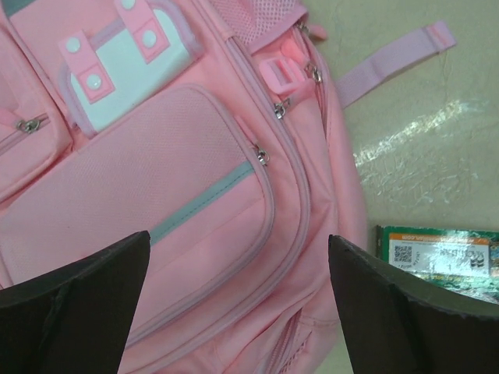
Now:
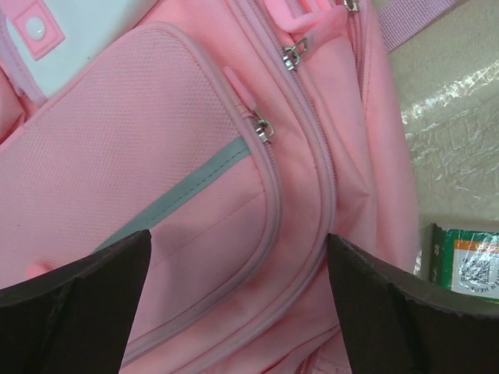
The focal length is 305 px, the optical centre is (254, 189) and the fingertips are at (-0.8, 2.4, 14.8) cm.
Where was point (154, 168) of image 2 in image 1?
[182, 183]
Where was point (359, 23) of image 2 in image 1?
[323, 89]
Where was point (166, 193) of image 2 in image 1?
[191, 200]
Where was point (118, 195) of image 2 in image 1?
[152, 202]
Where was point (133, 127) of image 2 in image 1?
[167, 154]
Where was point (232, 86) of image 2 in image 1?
[241, 127]
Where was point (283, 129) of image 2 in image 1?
[274, 157]
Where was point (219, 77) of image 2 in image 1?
[232, 121]
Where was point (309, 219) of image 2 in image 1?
[292, 218]
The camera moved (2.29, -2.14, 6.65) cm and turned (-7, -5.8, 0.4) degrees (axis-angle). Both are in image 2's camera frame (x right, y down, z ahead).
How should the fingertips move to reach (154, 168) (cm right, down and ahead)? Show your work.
Match in image 1: (182, 183)
Lens distortion: small
With the camera's turn undone = (182, 183) rotated by (7, 5.8, -0.4) degrees = (213, 146)
Shift in x = 213 - 154 = 59 px
Pixels from centre = 213 - 254 = -41 px
Depth = (focal length * move right - pixels from centre * move ahead) / shift = (305 * 2.29 - (-41) * 6.65) / 59 = (698.45 - (-272.65)) / 59 = 971.1 / 59 = 16.5 cm
Right of the camera = (x - centre x) * depth / focal length = (154 - 254) * 16.5 / 305 = -5.4 cm
Down from the camera = (y - centre y) * depth / focal length = (168 - 189) * 16.5 / 305 = -1.1 cm
From the fingertips = (right, down, depth) - fingertips = (-5.4, -1.1, 16.5) - (-0.8, 2.4, 14.8) = (-4.6, -3.5, 1.7) cm
Is that point where the fingertips would close? no
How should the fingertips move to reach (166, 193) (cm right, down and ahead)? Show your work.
Match in image 1: (191, 200)
Lens distortion: small
With the camera's turn undone = (191, 200) rotated by (7, 5.8, -0.4) degrees = (222, 163)
Shift in x = 222 - 166 = 56 px
Pixels from centre = 222 - 254 = -32 px
Depth = (focal length * move right - pixels from centre * move ahead) / shift = (305 * 2.29 - (-32) * 6.65) / 56 = (698.45 - (-212.8)) / 56 = 911.25 / 56 = 16.3 cm
Right of the camera = (x - centre x) * depth / focal length = (166 - 254) * 16.3 / 305 = -4.7 cm
Down from the camera = (y - centre y) * depth / focal length = (193 - 189) * 16.3 / 305 = 0.2 cm
From the fingertips = (right, down, depth) - fingertips = (-4.7, 0.2, 16.3) - (-0.8, 2.4, 14.8) = (-3.9, -2.2, 1.5) cm
Is that point where the fingertips would close? no
